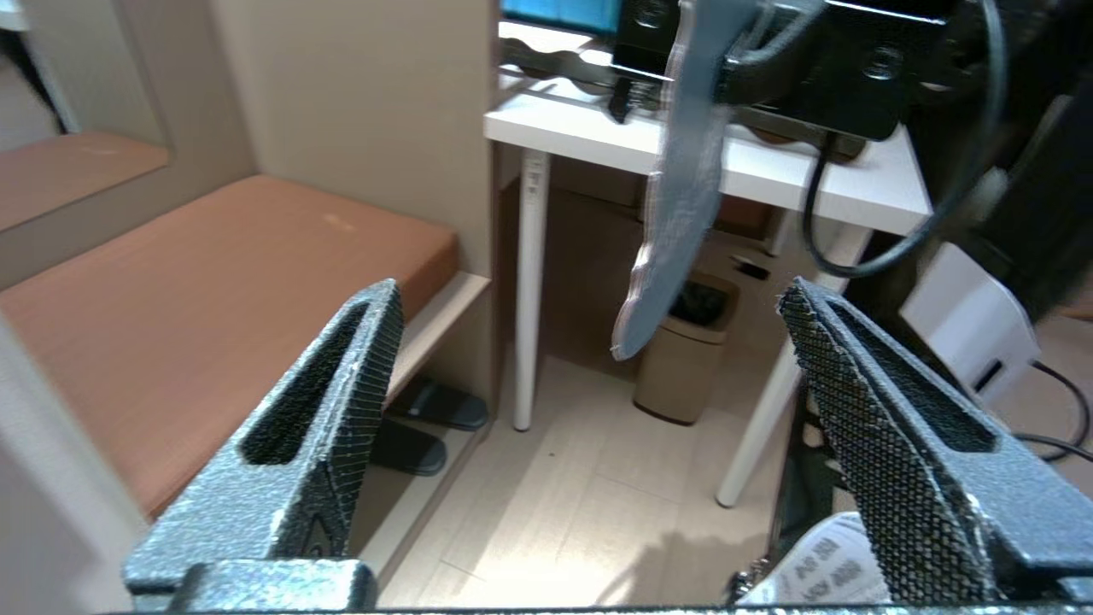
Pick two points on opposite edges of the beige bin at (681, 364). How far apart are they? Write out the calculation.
Actual size ≈ 34.8 cm
Edges: (663, 419), (711, 275)
Size in the image = sqrt((711 - 663)^2 + (419 - 275)^2) = 152 px
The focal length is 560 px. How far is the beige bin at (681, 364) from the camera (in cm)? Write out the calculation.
Depth = focal length * actual size / size in the image = 560 * 34.8 / 152 = 128.2 cm
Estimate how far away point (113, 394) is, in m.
0.598
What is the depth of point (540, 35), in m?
1.043
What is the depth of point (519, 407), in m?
1.196
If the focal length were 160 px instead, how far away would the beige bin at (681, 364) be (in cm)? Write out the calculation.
Depth = focal length * actual size / size in the image = 160 * 34.8 / 152 = 36.6 cm
